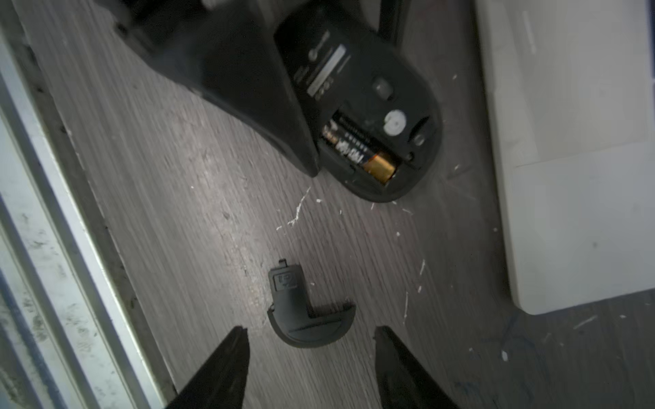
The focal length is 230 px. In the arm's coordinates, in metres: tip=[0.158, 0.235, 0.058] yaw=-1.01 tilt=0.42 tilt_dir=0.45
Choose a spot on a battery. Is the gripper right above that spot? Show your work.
Battery: at (339, 134)
Where the gripper would land: (312, 286)
Error right in the image ≈ 0.012 m
Error up in the image ≈ 0.083 m
Image right, in the arm's axes = (cos(yaw), sin(yaw)) = (cos(-1.01), sin(-1.01)) = (0.532, -0.847)
Image up, in the arm's axes = (-sin(yaw), cos(yaw)) = (0.847, 0.532)
Move = error right * image right + error up * image up = 0.012 * (0.532, -0.847) + 0.083 * (0.847, 0.532) = (0.077, 0.034) m
Target = tip + move = (0.158, 0.235) + (0.077, 0.034) = (0.235, 0.269) m
Length of the move = sqrt(0.077^2 + 0.034^2) = 0.084 m
Lined up (within 0.02 m)? 0.084 >= 0.02, so no
